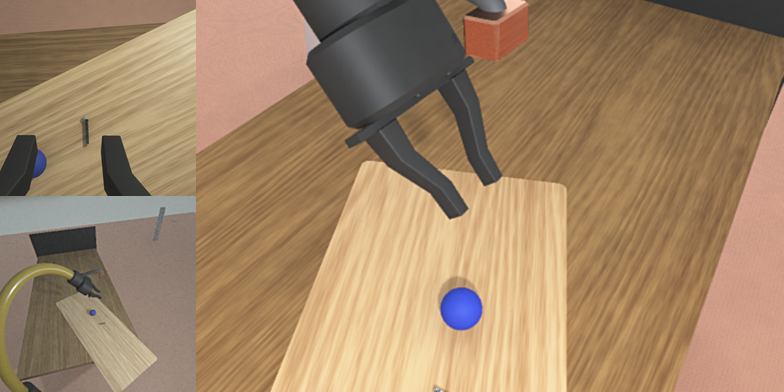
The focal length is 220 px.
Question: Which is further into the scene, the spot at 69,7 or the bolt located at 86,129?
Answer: spot at 69,7

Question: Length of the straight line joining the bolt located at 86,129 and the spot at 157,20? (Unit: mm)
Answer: 1114

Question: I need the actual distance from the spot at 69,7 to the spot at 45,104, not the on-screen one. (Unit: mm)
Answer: 1054

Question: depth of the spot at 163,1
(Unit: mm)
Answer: 1293

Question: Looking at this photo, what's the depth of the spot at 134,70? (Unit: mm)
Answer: 369

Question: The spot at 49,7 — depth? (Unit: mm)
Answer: 1250

